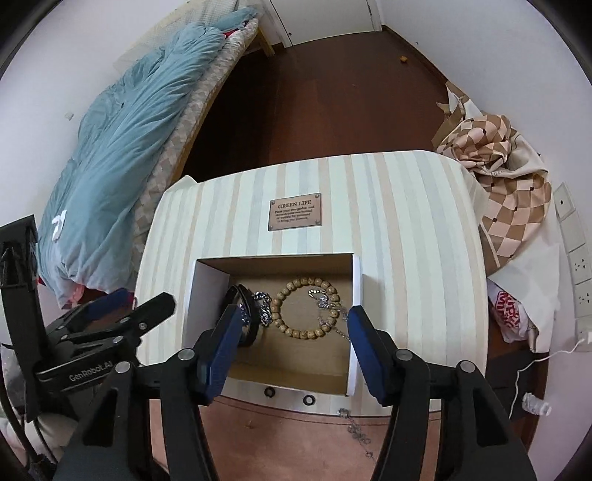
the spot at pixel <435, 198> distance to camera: 24.6 cm.
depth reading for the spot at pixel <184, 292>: 32.9 cm.
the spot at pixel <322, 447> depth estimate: 19.2 cm.
